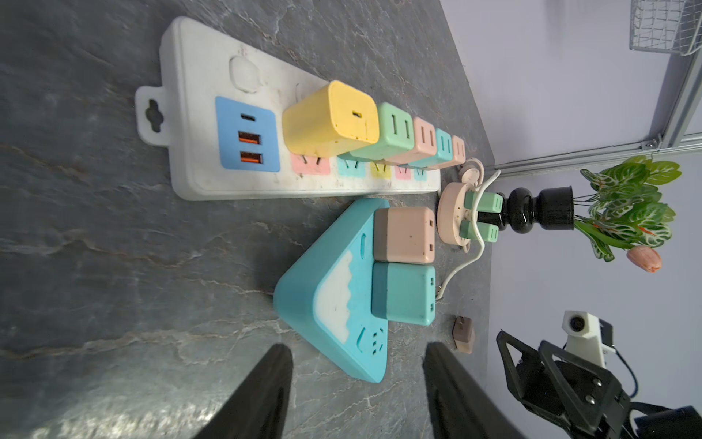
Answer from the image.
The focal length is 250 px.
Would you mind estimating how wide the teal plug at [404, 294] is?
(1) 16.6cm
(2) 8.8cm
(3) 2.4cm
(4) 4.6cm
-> (4) 4.6cm
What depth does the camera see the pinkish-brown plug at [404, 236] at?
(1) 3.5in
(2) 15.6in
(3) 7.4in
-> (3) 7.4in
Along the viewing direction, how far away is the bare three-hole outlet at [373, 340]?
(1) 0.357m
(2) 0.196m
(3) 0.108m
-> (2) 0.196m
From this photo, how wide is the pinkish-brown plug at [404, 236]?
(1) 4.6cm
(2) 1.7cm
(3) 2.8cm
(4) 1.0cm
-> (1) 4.6cm
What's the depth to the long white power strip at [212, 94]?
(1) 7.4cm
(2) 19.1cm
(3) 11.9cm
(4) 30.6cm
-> (3) 11.9cm
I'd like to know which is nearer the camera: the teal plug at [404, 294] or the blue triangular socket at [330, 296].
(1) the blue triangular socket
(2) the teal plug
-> (1) the blue triangular socket
